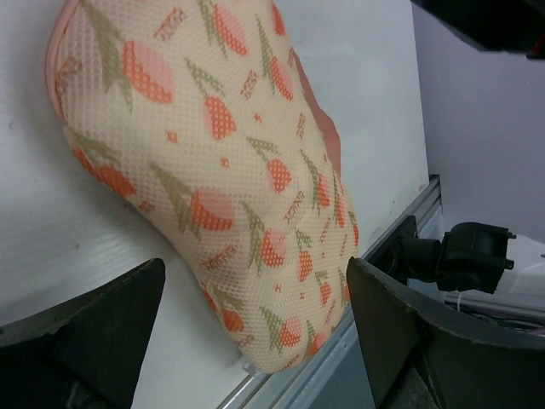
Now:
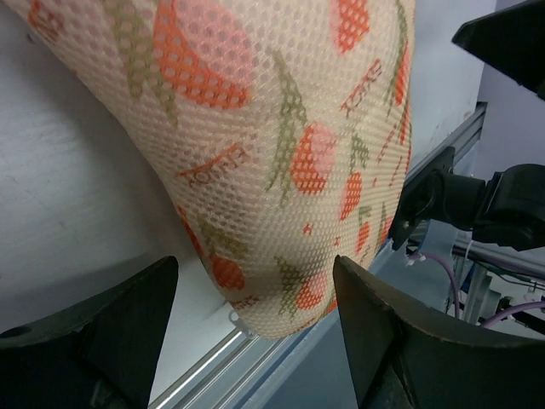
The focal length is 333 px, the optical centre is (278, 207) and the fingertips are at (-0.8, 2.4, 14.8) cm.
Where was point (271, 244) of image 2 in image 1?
[256, 299]
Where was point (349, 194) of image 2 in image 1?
[303, 264]
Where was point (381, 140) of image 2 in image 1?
[318, 229]
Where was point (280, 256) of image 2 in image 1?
[263, 307]
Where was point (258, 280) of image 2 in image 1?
[251, 324]
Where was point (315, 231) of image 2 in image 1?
[283, 289]
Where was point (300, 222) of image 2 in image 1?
[272, 284]
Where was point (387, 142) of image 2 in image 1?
[325, 229]
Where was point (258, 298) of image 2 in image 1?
[254, 337]
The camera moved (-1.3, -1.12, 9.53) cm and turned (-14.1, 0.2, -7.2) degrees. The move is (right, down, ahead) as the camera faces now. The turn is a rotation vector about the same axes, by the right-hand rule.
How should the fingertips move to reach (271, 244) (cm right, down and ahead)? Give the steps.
Match in image 1: (256, 299)
Lens distortion: small
Without the rotation = (256, 299) rotated by (14.1, -0.2, 7.2) degrees = (250, 212)
Disparity in y = 212 − 244 = -32 px
Pixels from centre = 212 − 207 = 5 px
Depth = (focal length × move down − pixels from centre × move ahead) ÷ disparity = (333 × (-1.12) − 5 × 9.53) ÷ (-32) = (-372.96 − 47.65) ÷ (-32) = -420.61 ÷ (-32) = 13.1 cm
Right of the camera = (x − centre x) × depth ÷ focal length = (271 − 278) × 13.1 ÷ 333 = -0.3 cm
Down from the camera = (y − centre y) × depth ÷ focal length = (244 − 207) × 13.1 ÷ 333 = 1.5 cm
From the fingertips = (right, down, depth) − fingertips = (-0.3, 1.5, 13.1) − (-0.8, 2.4, 14.8) = (0.5, -0.9, -1.7) cm
Between the fingers? no
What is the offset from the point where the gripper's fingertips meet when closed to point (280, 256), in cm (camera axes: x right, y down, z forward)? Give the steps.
Match in image 1: (263, 307)
Lens distortion: small
Without the rotation = (263, 307) rotated by (14.1, -0.2, 7.2) degrees = (256, 220)
Disparity in y = 220 − 256 = -36 px
Pixels from centre = 220 − 207 = 13 px
Depth = (focal length × move down − pixels from centre × move ahead) ÷ disparity = (333 × (-1.12) − 13 × 9.53) ÷ (-36) = (-372.96 − 123.89) ÷ (-36) = -496.85 ÷ (-36) = 13.8 cm
Right of the camera = (x − centre x) × depth ÷ focal length = (280 − 278) × 13.8 ÷ 333 = 0.1 cm
Down from the camera = (y − centre y) × depth ÷ focal length = (256 − 207) × 13.8 ÷ 333 = 2.0 cm
From the fingertips = (right, down, depth) − fingertips = (0.1, 2.0, 13.8) − (-0.8, 2.4, 14.8) = (0.9, -0.4, -1.0) cm
Between the fingers? maybe
